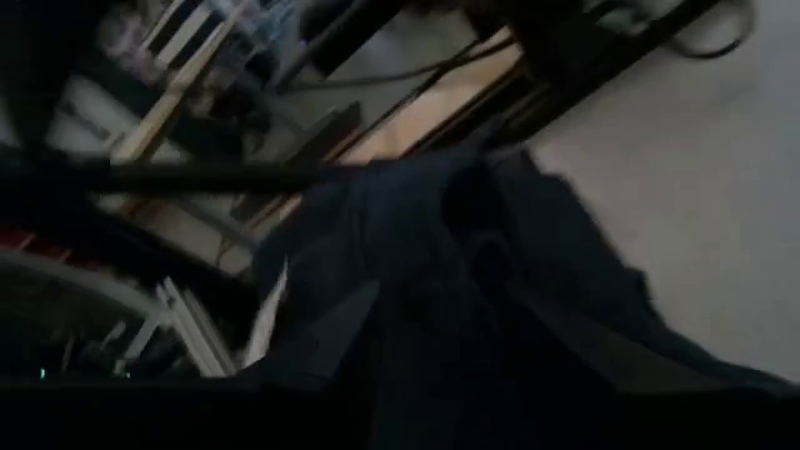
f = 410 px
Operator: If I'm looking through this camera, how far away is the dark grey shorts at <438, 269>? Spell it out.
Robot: eleven centimetres
